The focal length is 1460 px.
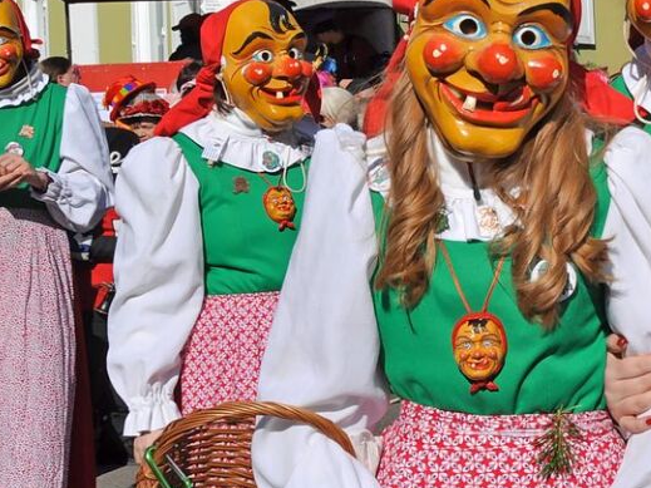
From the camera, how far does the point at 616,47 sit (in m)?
15.7

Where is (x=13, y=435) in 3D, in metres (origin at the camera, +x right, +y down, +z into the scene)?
(-1.07, 0.66, 5.17)

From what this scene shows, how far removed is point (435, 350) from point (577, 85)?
1.63ft

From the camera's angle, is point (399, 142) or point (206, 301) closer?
point (399, 142)

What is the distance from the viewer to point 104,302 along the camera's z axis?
8154 millimetres

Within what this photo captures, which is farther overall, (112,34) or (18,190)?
(112,34)

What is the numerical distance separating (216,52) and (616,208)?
95.6 inches

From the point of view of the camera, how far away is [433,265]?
86.0 inches

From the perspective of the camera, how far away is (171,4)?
52.6 feet

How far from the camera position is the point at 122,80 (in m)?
10.8

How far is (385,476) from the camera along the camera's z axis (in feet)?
7.33

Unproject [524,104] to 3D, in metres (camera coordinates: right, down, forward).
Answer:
(0.30, -0.21, 2.16)

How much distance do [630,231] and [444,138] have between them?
317 mm

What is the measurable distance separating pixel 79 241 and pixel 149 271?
145 inches

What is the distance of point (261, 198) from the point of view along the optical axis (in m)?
4.10

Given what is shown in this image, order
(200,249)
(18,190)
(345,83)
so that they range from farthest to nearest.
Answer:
(345,83)
(18,190)
(200,249)

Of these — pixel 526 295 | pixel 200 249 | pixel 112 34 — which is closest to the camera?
pixel 526 295

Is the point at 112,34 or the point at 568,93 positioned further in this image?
the point at 112,34

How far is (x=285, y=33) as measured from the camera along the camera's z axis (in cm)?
433

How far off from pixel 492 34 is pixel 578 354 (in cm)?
50

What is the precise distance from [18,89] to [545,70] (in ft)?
11.1

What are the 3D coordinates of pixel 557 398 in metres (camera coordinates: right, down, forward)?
(0.34, 0.23, 2.16)

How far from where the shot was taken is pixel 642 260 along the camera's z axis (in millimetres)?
2102
